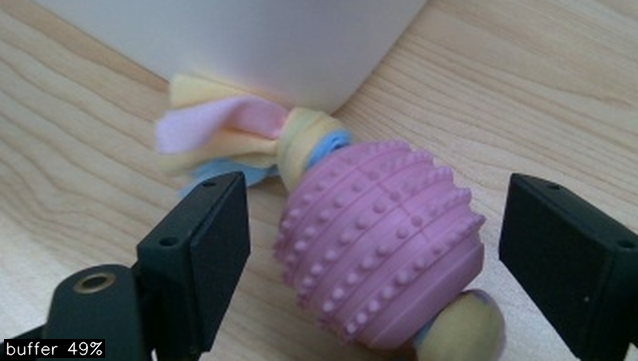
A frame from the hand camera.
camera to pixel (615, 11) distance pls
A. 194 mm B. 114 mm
A

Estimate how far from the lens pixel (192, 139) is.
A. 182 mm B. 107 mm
B

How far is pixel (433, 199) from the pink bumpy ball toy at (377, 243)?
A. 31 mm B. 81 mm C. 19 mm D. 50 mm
C

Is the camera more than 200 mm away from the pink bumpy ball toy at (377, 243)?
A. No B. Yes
A

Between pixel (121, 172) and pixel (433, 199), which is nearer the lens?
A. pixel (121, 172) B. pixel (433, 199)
B

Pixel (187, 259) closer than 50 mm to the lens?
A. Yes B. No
B

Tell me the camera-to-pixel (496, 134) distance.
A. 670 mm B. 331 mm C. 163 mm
C

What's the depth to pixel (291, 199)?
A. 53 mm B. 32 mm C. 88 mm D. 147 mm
C

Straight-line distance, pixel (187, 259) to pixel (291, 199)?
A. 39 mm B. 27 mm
B

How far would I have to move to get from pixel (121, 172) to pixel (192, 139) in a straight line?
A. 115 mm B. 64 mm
B

